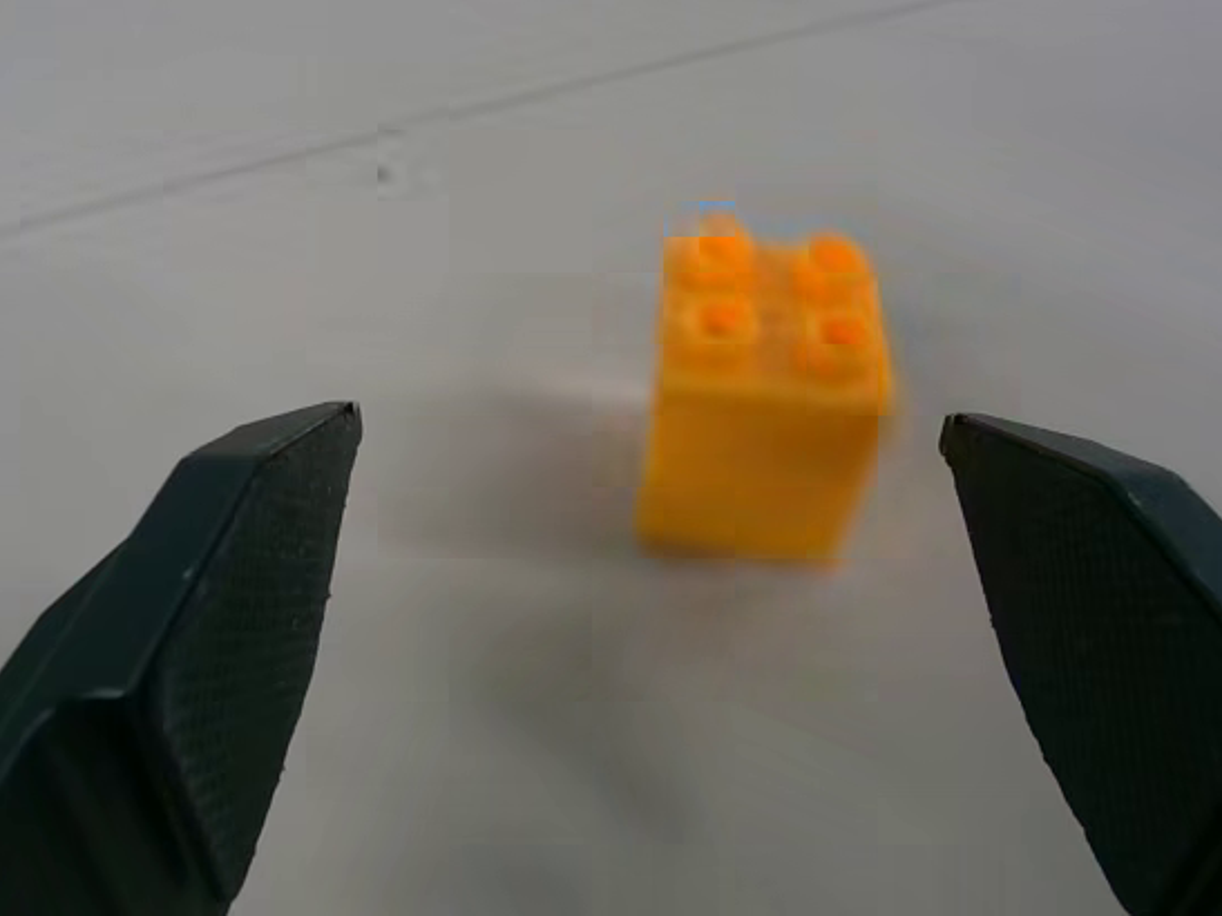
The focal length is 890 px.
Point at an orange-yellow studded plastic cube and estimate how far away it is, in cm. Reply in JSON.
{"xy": [765, 392], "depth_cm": 11.7}
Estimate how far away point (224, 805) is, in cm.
6.5
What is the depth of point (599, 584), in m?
0.133
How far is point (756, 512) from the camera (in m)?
0.131
